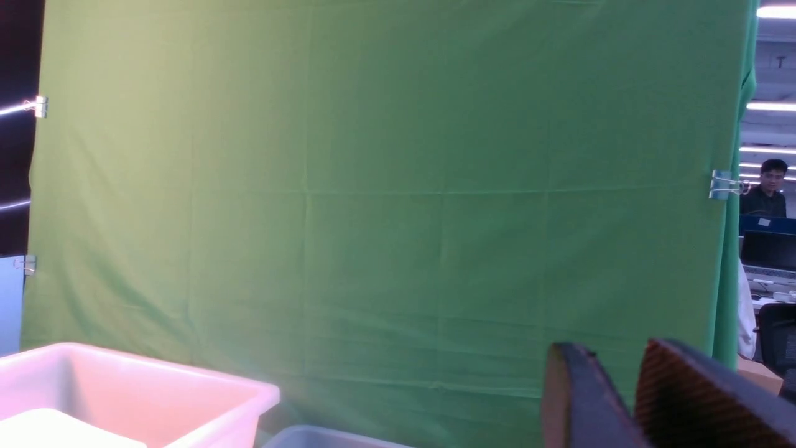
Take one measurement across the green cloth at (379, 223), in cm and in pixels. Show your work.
Physical size ≈ 100.8 cm
Edge pixels: (31, 223), (737, 223)
Apparent size = 737 - 31 = 706 px
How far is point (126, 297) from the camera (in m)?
0.864
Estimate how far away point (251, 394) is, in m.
0.758
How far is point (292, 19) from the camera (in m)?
0.746
